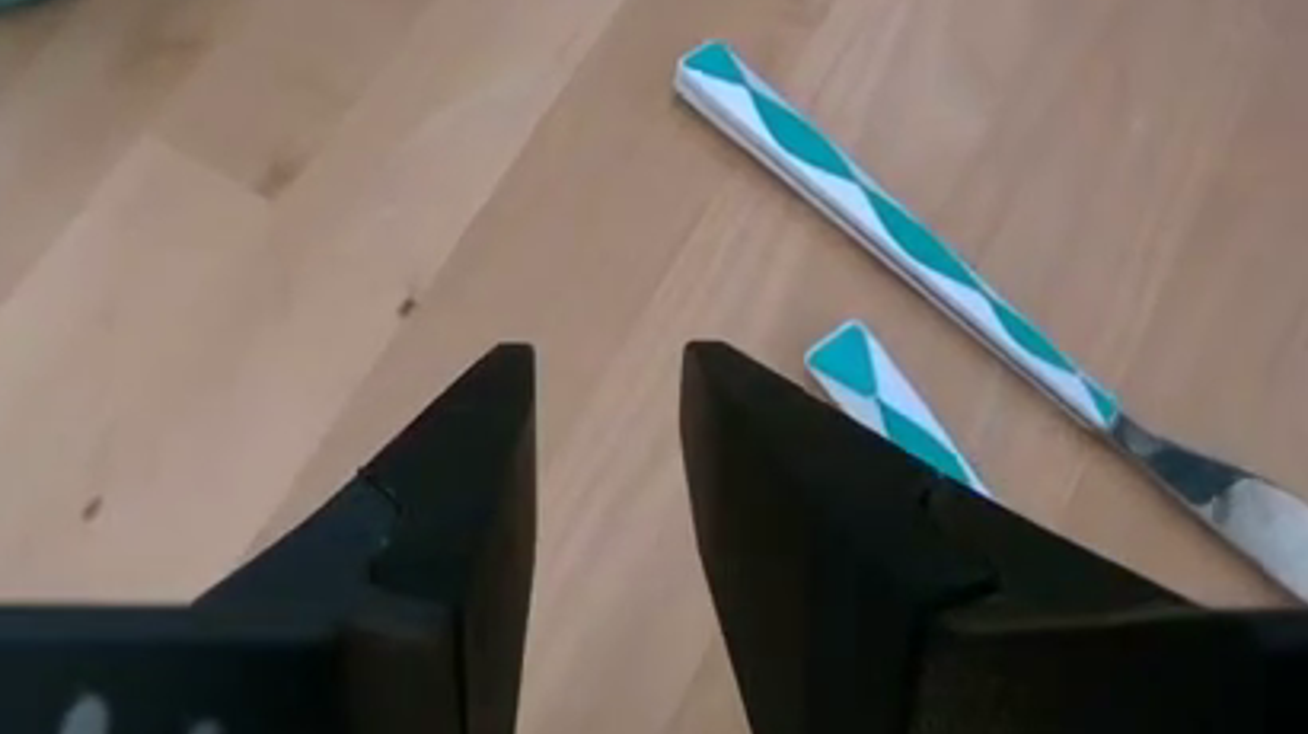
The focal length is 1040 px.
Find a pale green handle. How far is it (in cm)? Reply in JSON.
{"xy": [728, 94], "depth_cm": 24.3}
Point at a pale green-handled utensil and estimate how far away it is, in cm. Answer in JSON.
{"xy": [1274, 528], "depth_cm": 19.7}
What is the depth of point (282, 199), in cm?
26.3
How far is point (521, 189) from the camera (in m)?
0.253
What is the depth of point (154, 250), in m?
0.261
